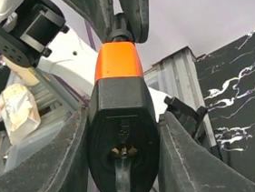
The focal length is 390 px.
Of the spot at pixel x=207, y=101 and the spot at pixel x=46, y=39, which has the smaller depth?
Answer:
the spot at pixel x=46, y=39
Where along the depth axis is the spot at pixel x=194, y=83, counting from the camera?
Answer:
32.3 inches
Say the depth of the spot at pixel x=51, y=67.
Answer:
22.3 inches
Is the spot at pixel x=163, y=84 more in the foreground than the spot at pixel x=136, y=102? Reply YES or NO.
Answer:
NO
Please report the distance between the lens and the spot at pixel x=142, y=52.
Answer:
36.1 inches
Measure how far the spot at pixel x=163, y=84 and the spot at pixel x=136, y=102 are from each other.
Answer:
29.8 inches
